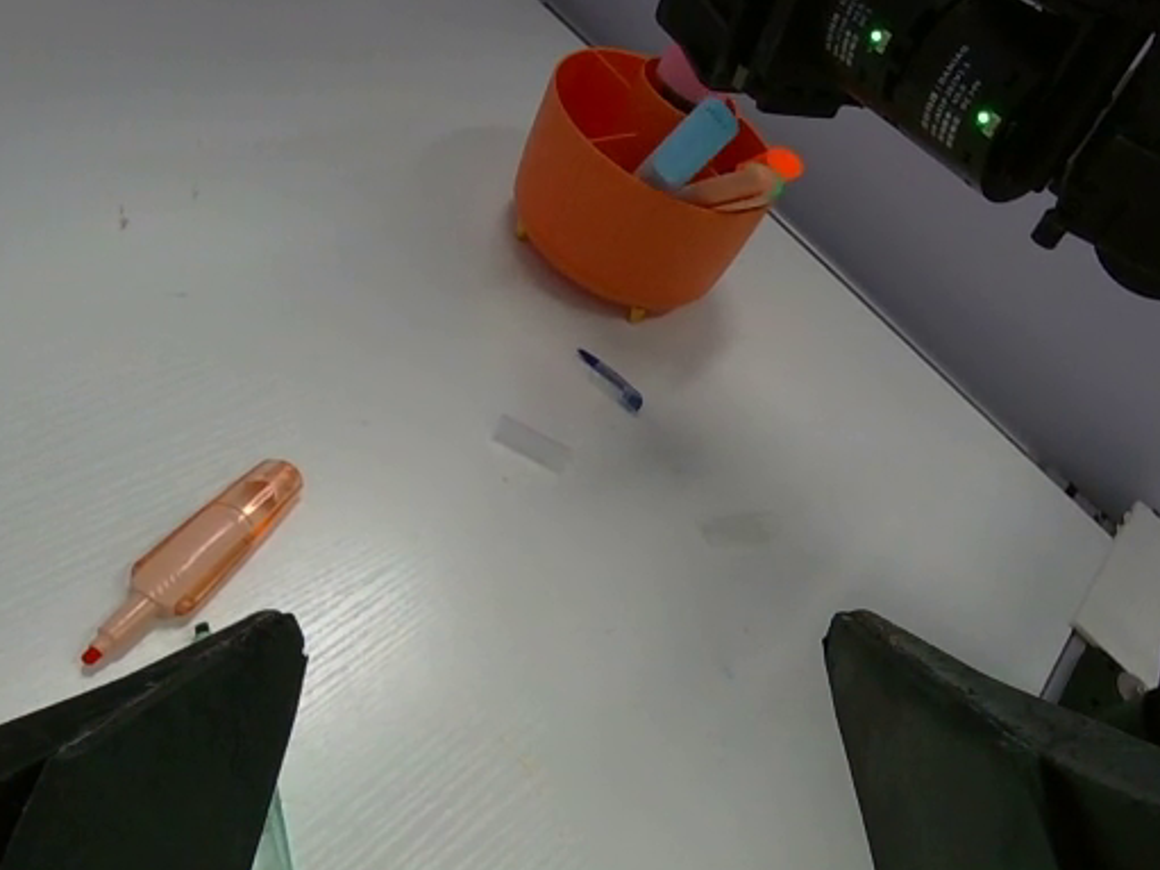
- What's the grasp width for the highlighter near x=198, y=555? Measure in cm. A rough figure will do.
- Somewhere near 3 cm.
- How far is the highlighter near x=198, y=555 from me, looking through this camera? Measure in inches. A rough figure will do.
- 14 in.
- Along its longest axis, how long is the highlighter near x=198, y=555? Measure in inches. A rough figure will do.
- I make the highlighter near x=198, y=555 about 4 in.
